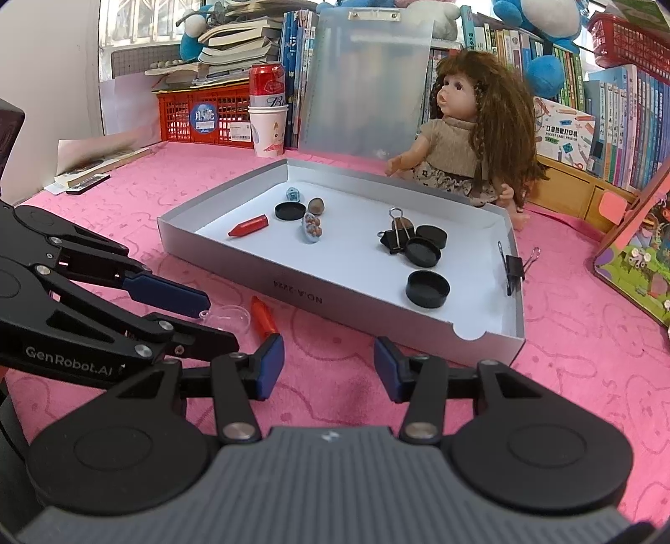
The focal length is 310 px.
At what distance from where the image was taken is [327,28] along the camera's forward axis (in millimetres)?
467

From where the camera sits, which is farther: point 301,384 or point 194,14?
point 194,14

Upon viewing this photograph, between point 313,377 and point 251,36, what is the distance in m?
0.624

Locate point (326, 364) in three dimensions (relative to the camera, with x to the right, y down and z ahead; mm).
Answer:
(-3, 59, 181)

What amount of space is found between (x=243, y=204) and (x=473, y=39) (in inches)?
18.63

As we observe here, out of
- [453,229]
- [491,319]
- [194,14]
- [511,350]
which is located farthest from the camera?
[194,14]

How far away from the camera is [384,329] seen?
0.192 meters

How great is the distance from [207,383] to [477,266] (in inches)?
10.20

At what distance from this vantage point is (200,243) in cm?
22.9

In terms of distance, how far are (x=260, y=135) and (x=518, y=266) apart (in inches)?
19.15

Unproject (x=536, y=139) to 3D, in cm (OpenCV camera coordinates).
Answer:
(33.2, -20.6, 39.4)

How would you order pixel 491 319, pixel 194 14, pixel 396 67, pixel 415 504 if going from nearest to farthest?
pixel 415 504 → pixel 491 319 → pixel 396 67 → pixel 194 14

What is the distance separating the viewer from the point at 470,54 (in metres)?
0.305

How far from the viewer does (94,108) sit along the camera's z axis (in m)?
0.519

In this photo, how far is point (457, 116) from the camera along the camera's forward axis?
0.364 meters

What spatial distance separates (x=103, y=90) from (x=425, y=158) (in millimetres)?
768

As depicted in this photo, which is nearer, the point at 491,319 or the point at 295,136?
the point at 491,319

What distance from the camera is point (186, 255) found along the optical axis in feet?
0.813

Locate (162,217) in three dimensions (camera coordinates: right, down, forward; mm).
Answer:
(-154, -44, 253)

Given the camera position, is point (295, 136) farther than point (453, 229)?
Yes

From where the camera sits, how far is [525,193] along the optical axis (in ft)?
1.240

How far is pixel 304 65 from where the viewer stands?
1.673 ft

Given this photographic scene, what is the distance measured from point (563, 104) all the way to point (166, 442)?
63.4 cm
